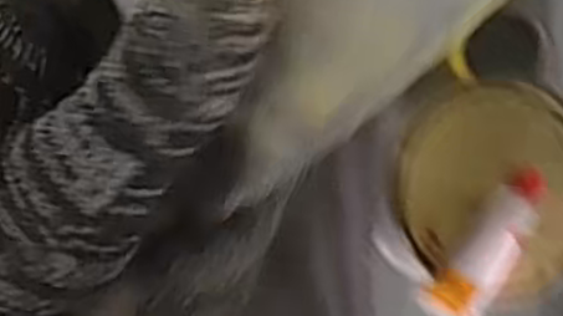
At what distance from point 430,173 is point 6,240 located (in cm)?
52.6

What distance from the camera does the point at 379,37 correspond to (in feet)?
0.560

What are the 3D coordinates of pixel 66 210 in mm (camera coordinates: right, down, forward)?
(-41, 10, 190)

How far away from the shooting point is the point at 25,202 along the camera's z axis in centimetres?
19.0

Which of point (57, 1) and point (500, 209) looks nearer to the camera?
point (57, 1)

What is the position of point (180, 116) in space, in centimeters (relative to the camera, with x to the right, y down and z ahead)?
(-1.8, -0.8, 18.0)

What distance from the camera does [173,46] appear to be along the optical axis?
0.174 meters

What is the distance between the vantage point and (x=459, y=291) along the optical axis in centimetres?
68.1

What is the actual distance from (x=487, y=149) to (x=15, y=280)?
1.778 ft

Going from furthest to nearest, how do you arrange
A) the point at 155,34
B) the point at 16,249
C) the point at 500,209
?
the point at 500,209, the point at 16,249, the point at 155,34

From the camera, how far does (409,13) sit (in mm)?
164

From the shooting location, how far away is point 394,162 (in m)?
0.693

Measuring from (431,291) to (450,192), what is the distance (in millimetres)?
73

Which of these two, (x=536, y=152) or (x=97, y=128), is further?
(x=536, y=152)

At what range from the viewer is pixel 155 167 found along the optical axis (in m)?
0.188

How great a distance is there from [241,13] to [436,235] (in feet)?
1.801

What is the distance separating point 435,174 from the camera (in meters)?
0.696

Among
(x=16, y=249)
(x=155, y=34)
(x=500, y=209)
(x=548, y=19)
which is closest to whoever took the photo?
(x=155, y=34)

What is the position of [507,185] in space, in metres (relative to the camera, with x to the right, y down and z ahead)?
(0.162, 0.020, 0.691)

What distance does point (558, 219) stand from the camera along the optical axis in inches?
27.81

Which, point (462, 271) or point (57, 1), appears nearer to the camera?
point (57, 1)

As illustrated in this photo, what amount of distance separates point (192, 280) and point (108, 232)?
29 mm

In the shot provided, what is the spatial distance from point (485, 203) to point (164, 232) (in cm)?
50.1
